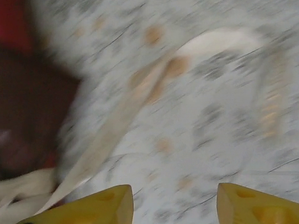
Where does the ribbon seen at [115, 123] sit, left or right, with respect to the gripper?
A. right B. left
B
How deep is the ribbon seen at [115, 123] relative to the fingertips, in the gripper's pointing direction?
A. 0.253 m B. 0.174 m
B
